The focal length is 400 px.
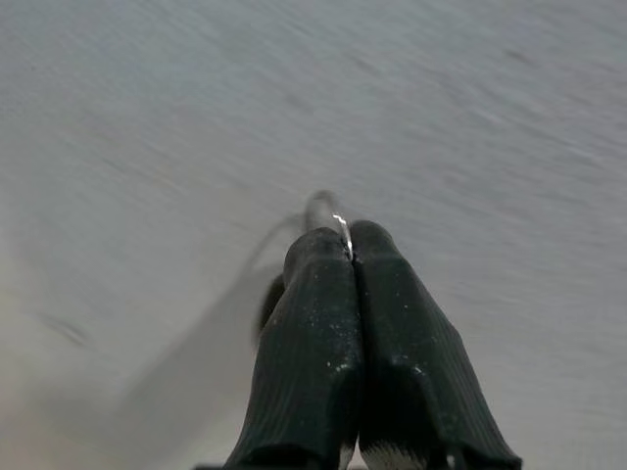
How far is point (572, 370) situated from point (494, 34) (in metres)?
0.09

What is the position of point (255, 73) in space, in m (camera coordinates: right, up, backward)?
(-0.016, 0.043, -0.109)

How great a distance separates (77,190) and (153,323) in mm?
66

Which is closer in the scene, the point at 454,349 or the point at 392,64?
the point at 454,349

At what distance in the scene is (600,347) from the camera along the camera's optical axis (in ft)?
0.34

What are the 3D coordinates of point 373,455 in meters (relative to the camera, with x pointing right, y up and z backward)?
(0.010, -0.036, -0.063)

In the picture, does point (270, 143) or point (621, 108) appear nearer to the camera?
point (621, 108)

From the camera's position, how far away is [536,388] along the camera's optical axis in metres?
0.12

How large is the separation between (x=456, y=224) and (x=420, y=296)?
0.04 m

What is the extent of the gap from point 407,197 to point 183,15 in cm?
8.1

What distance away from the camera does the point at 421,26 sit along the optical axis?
88 millimetres

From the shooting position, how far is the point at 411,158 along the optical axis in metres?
0.10

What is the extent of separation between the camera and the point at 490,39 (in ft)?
0.28

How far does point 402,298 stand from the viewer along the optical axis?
6.8 centimetres

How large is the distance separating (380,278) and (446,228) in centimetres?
3.5

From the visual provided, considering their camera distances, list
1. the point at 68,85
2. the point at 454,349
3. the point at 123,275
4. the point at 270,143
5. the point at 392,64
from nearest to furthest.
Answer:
1. the point at 454,349
2. the point at 392,64
3. the point at 270,143
4. the point at 68,85
5. the point at 123,275

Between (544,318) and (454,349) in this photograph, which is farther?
(544,318)

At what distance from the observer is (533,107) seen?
87 millimetres

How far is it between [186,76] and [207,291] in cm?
7.9

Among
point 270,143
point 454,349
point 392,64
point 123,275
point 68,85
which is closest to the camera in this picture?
point 454,349

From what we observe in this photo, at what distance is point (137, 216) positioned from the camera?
0.15m

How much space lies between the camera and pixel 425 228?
0.10m

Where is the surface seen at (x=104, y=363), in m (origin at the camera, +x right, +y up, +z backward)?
(-0.114, -0.072, -0.212)
